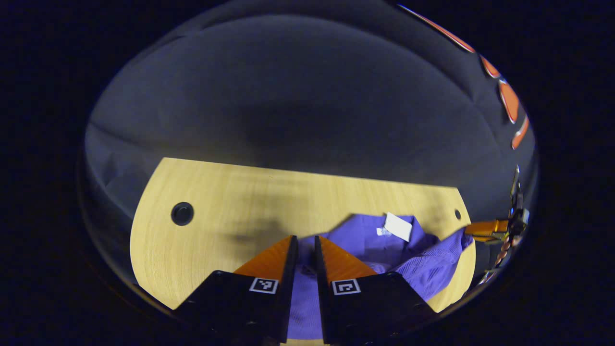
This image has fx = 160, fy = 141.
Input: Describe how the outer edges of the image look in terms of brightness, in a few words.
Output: Very dark, nearly black
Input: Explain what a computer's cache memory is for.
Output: Cache memory keeps frequently used data close to the processor so it can be accessed faster.
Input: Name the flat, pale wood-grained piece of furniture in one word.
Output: Table
Input: Camera-to-purple garment near column 364, row 235 range?
Output: about 292 mm
Input: Compared with the surface at column 270, row 156, is the surface at column 242, row 276 farther from the camera?
Output: no
Input: Measure how far the surface at column 386, row 218 and the wooden table near column 216, row 230 are from each other.
Output: about 359 mm
Input: camera to the wooden table near column 216, row 230 distance pls
Output: about 229 mm
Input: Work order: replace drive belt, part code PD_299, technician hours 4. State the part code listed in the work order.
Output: The part code listed is PD_299.
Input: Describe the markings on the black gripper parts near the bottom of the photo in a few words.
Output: Square black-and-white marker patterns
